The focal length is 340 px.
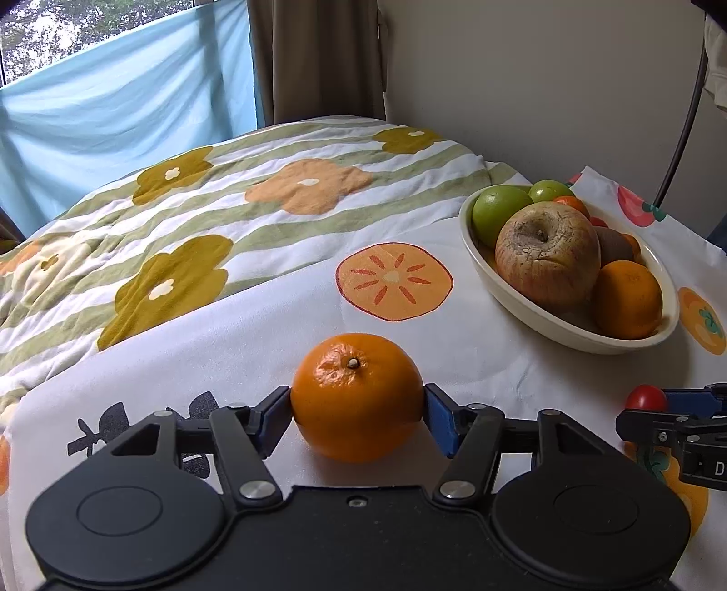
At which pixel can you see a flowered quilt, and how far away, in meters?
(205, 236), 0.603 meters

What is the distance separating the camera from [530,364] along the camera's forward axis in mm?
189

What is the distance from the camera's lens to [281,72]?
1028 mm

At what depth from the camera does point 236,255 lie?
1.788 ft

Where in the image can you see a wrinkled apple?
(545,259)

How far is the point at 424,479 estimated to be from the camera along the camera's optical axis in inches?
5.82

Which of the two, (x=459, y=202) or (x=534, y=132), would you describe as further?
(x=534, y=132)

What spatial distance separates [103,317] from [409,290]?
0.562m

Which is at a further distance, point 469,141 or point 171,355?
point 469,141

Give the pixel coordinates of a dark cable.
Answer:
(686, 132)

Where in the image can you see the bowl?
(545, 318)

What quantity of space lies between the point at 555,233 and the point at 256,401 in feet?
0.650

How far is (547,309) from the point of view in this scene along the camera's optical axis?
7.01 inches

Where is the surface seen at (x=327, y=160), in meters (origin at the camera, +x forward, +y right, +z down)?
(0.825, -0.078, -0.406)

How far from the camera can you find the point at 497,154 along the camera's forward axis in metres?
0.948

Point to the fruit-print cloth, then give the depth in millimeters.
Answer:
(254, 345), 207 millimeters

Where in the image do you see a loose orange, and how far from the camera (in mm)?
[350,372], 130 mm

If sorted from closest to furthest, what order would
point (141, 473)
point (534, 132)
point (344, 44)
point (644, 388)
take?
1. point (141, 473)
2. point (644, 388)
3. point (534, 132)
4. point (344, 44)

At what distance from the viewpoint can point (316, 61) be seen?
1059 millimetres

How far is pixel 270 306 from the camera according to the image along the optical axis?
23.1 centimetres

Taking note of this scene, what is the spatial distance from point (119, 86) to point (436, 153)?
121.4 cm

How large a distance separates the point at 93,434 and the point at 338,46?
1.478m

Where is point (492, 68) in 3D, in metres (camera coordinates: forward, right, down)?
(0.771, 0.411, -0.752)
